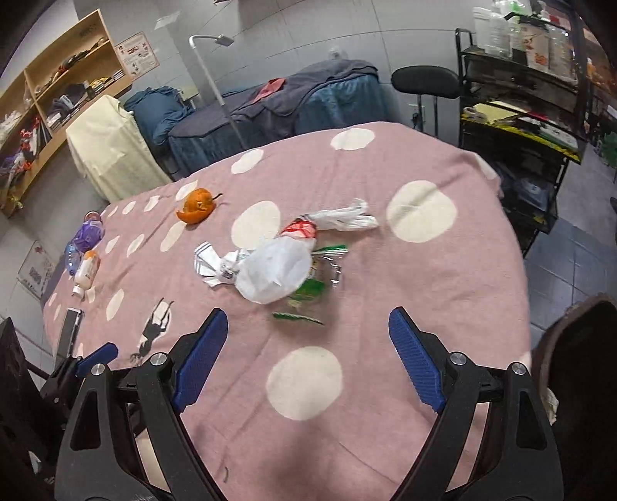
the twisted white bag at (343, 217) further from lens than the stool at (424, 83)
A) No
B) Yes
A
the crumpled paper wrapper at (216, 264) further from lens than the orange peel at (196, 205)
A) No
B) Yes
A
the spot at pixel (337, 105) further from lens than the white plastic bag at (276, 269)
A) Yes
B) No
A
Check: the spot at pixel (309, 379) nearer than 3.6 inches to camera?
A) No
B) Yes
A
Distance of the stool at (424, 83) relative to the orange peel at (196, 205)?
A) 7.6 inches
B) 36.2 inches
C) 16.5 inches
B
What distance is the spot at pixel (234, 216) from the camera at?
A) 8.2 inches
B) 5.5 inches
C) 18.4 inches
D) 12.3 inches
D
